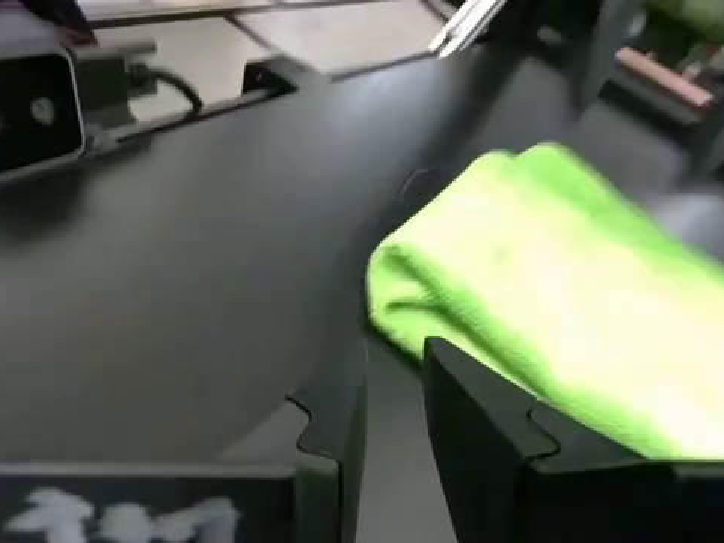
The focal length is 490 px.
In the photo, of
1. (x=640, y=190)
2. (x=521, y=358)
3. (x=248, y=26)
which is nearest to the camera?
(x=521, y=358)

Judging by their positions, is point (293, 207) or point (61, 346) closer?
point (61, 346)

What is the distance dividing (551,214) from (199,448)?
0.185 metres

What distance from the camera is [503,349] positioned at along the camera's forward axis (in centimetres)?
17.0

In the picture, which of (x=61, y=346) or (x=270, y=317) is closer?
(x=61, y=346)

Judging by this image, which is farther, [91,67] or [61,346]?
[91,67]

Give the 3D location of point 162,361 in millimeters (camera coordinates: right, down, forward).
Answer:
(-61, 27, 147)

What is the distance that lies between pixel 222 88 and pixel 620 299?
21.9 centimetres

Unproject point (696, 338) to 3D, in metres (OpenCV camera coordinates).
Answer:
(0.139, 0.028, 0.206)

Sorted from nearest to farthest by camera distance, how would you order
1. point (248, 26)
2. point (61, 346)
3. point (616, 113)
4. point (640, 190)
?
point (61, 346)
point (640, 190)
point (616, 113)
point (248, 26)

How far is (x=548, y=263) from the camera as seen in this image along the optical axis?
208 millimetres

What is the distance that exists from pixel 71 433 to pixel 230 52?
2088mm

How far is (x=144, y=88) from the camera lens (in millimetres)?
205

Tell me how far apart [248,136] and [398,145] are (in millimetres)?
82

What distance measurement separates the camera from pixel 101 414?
0.433 ft

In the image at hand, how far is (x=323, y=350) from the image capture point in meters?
0.167

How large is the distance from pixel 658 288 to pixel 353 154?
0.155 metres

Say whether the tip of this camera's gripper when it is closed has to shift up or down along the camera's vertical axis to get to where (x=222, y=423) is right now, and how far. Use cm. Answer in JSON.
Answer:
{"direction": "down", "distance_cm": 2.5}

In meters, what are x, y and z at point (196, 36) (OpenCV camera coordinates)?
(-0.672, -0.953, 1.957)

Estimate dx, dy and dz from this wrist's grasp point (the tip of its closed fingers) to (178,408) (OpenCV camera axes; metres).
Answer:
(-0.060, 0.021, 0.030)

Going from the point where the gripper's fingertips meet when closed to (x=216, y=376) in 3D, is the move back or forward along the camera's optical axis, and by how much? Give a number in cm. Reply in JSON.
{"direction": "forward", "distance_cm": 4.0}

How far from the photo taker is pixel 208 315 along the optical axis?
6.39 inches

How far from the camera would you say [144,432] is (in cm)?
13.2

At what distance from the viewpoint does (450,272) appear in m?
0.178

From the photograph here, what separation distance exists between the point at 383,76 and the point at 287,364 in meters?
0.225

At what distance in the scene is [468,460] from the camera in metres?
0.077

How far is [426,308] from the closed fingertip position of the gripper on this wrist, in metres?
0.071
